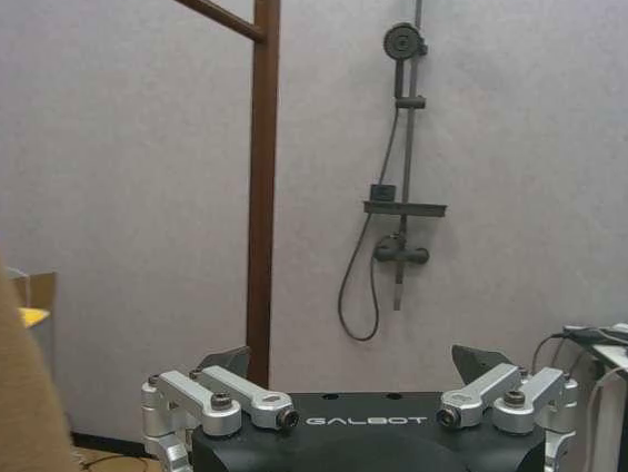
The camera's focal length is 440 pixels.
Is the point at (608, 220) or is the point at (198, 289) the farther one from the camera?
the point at (198, 289)
Can you tell me which is farther away, the point at (45, 300) or the point at (347, 56)?
the point at (45, 300)
How far is the point at (394, 48) from where the picture was taken?
1.39 meters
Determine whether the point at (239, 282) is located at a distance greater than 0.7 meters from the camera. Reply YES or NO.
YES
Looking at this photo, what's the depth of the point at (460, 37)?
1.52 meters
